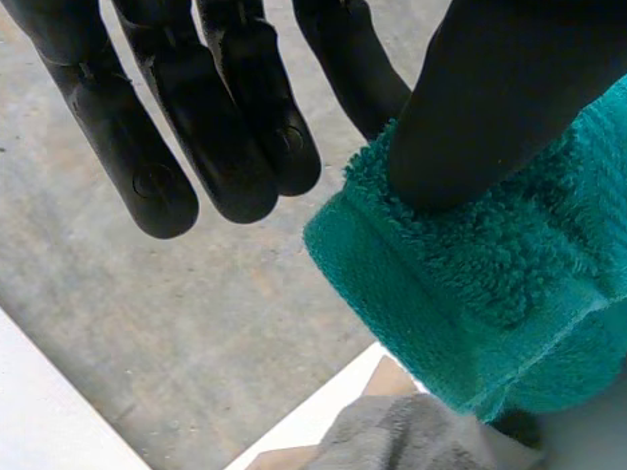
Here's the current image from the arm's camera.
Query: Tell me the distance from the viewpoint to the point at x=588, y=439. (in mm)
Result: 306 millimeters
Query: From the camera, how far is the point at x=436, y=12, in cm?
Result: 64.4 centimeters
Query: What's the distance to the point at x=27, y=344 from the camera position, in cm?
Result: 60.9 centimeters
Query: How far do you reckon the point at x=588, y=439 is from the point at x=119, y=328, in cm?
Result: 51.6 centimeters
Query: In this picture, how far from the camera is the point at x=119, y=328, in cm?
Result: 63.7 centimeters
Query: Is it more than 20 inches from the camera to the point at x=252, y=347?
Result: Yes
